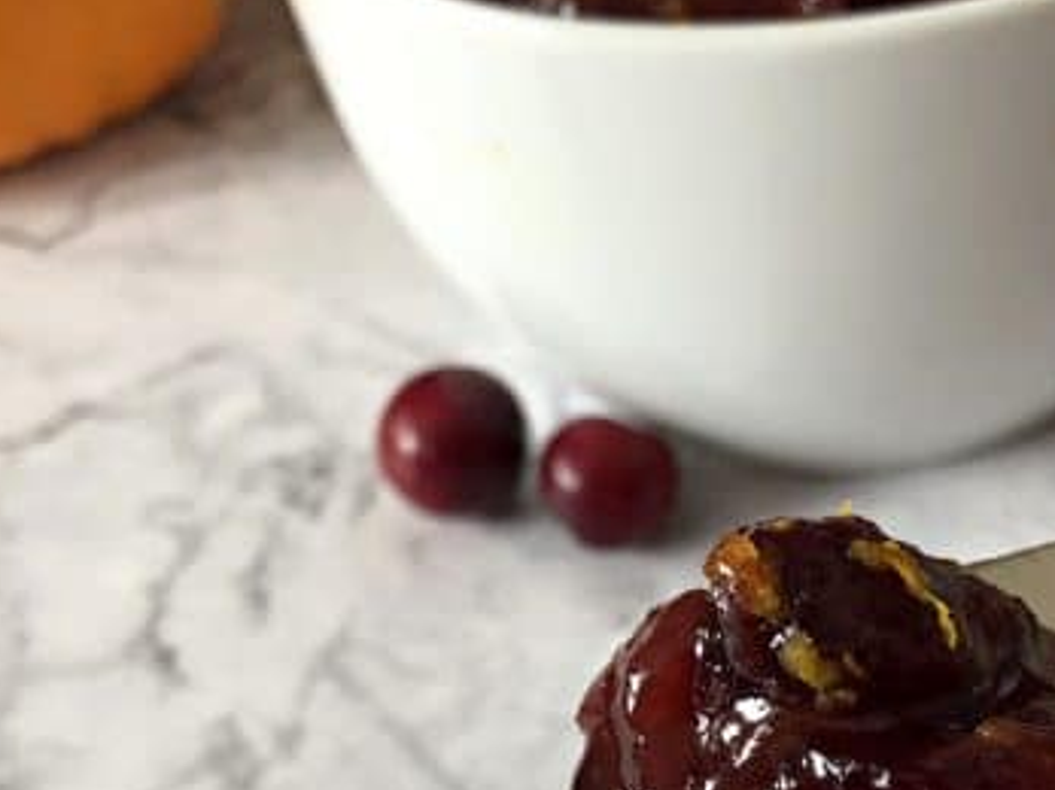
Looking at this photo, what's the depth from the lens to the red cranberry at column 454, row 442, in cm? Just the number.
37.9

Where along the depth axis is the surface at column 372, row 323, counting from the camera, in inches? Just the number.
16.4

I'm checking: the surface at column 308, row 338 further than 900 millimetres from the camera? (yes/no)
No.

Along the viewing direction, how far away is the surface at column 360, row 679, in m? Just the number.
0.369

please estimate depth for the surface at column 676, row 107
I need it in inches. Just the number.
13.2

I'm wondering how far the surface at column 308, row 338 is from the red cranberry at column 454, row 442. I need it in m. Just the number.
0.043

